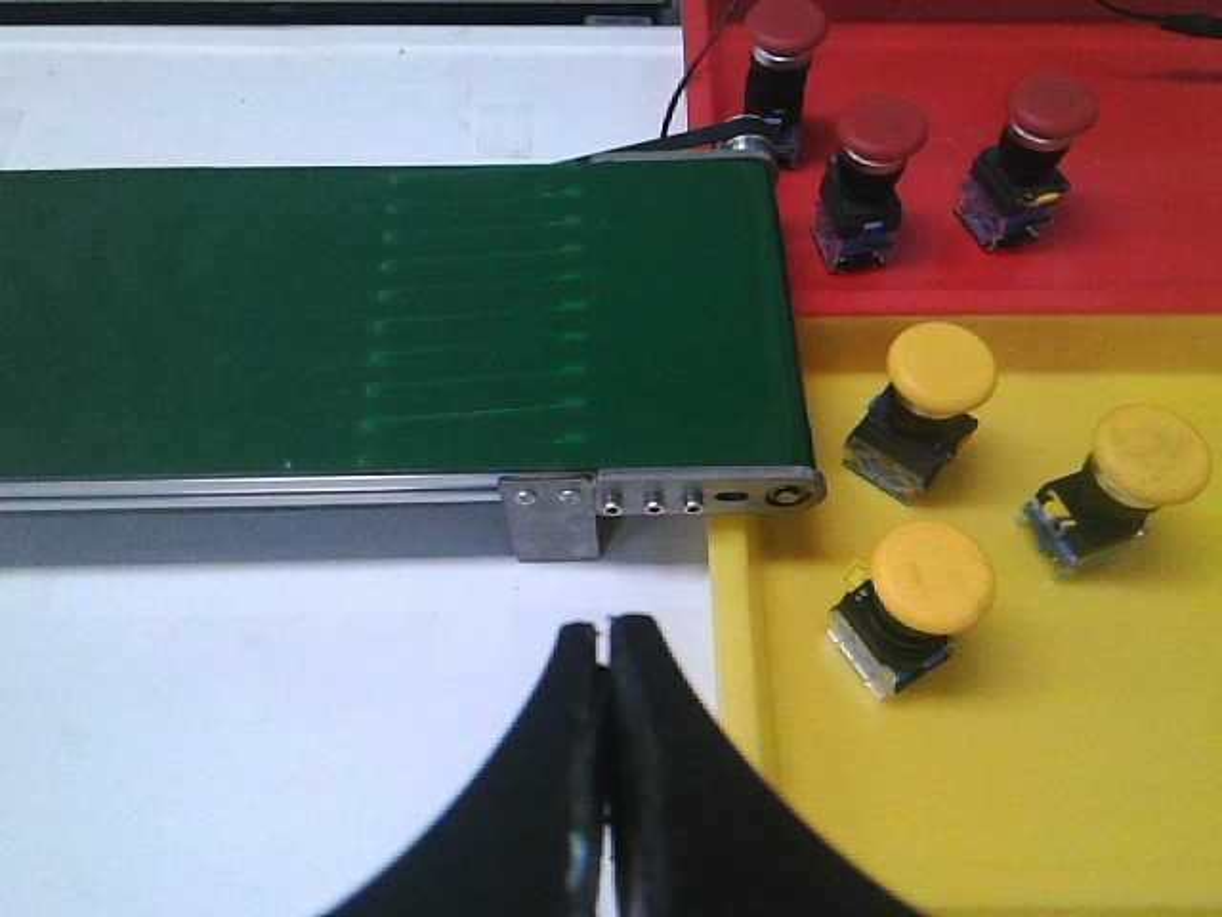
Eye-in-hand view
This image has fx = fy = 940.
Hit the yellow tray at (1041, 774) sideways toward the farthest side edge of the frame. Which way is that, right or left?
Left.
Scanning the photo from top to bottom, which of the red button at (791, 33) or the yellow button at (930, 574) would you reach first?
The red button.
